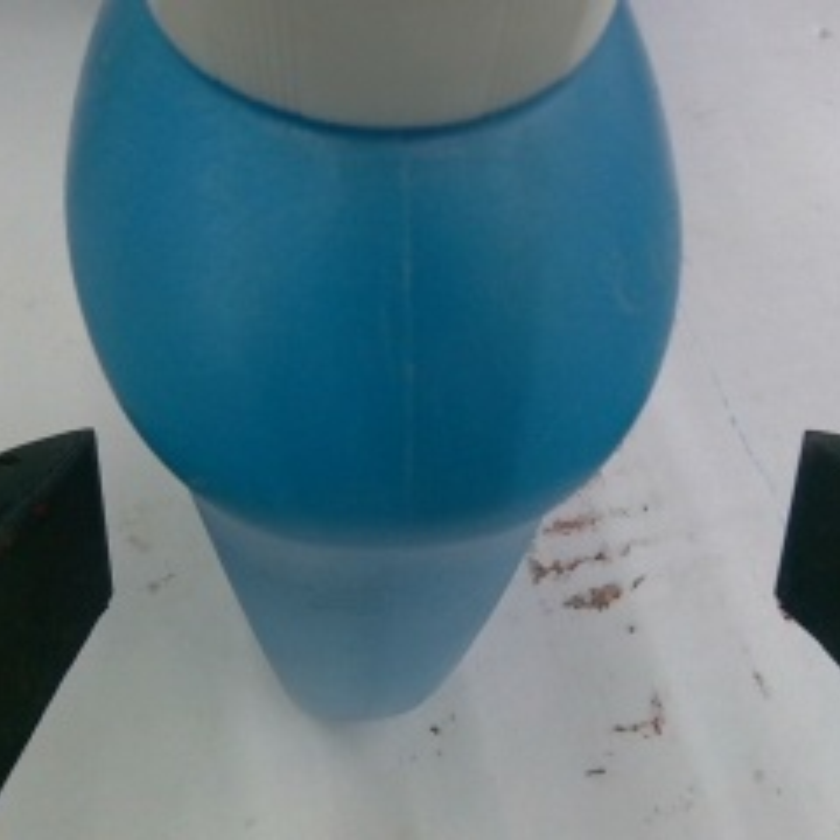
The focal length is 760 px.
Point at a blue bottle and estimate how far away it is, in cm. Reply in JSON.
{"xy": [379, 295], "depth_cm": 4.9}
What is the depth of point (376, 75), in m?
0.04
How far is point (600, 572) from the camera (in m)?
0.21
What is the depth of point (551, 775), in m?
0.19
